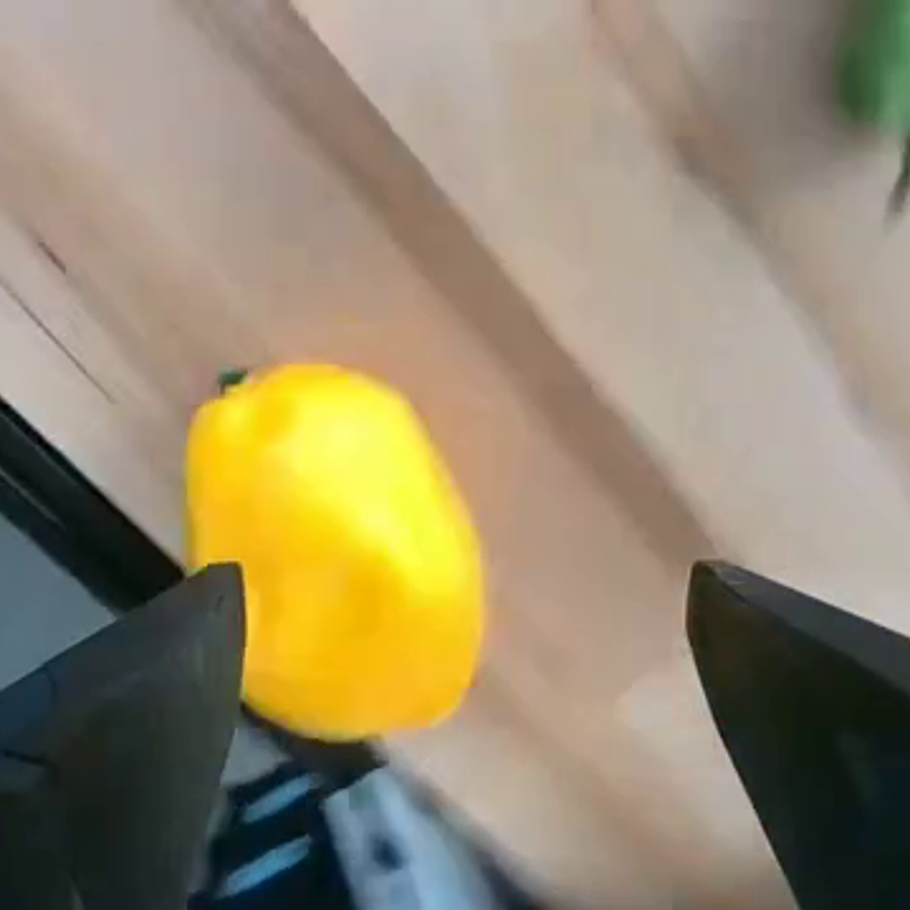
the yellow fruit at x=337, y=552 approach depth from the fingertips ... 1.9cm.
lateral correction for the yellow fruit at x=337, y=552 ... Left.
